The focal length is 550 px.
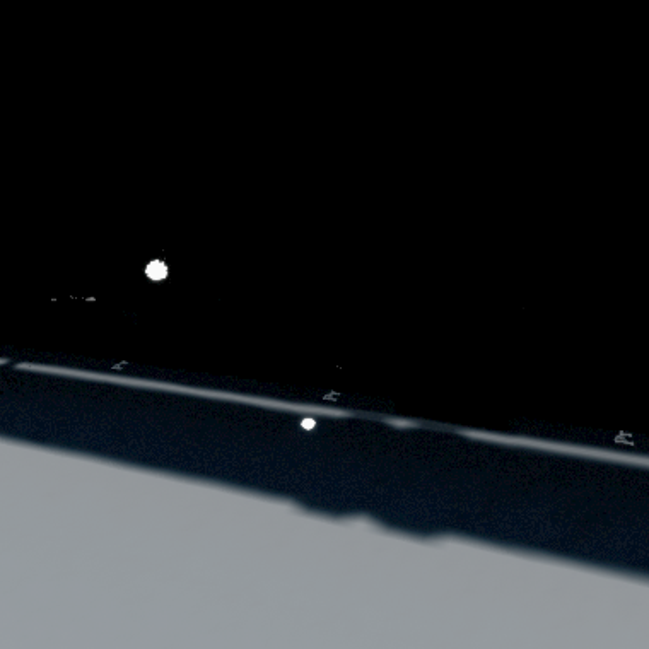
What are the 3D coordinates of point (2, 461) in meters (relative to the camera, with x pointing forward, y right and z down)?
(4.74, -2.87, 1.26)

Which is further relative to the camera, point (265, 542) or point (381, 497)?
point (381, 497)

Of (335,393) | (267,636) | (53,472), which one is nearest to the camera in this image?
(267,636)

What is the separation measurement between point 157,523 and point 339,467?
146cm

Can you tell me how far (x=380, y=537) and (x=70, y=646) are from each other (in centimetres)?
205

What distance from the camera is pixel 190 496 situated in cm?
419

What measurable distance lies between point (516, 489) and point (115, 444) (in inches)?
136

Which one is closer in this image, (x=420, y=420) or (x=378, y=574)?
(x=378, y=574)

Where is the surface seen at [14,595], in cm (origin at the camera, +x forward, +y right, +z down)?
(346, -207, 182)

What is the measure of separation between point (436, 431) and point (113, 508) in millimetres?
2730

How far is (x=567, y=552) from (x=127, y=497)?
325 cm

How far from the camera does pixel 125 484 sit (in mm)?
4376

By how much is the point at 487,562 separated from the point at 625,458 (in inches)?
63.3

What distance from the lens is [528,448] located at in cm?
442

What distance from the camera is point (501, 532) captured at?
3669 mm

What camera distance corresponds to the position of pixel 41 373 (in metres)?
6.17

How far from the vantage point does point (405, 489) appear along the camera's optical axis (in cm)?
410

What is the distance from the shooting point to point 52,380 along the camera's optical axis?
19.7 feet

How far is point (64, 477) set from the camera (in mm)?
4505

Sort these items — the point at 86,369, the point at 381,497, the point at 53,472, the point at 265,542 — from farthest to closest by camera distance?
the point at 86,369 → the point at 53,472 → the point at 381,497 → the point at 265,542

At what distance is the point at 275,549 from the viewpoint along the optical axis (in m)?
3.66

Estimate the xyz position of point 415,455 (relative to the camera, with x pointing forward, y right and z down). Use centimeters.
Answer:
(446, 76, 112)

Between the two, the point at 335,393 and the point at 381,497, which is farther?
the point at 335,393
